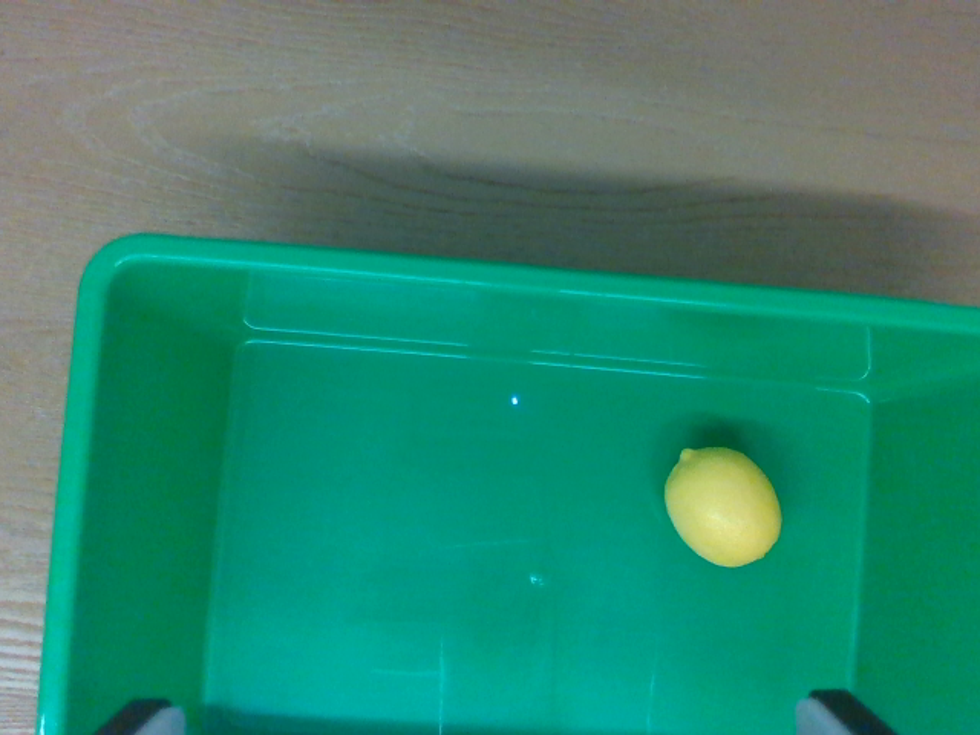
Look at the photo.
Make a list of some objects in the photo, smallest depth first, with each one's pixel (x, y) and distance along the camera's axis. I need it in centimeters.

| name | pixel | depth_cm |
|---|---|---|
| yellow lemon | [720, 503] | 45.5 |
| green plastic bin | [302, 490] | 49.8 |

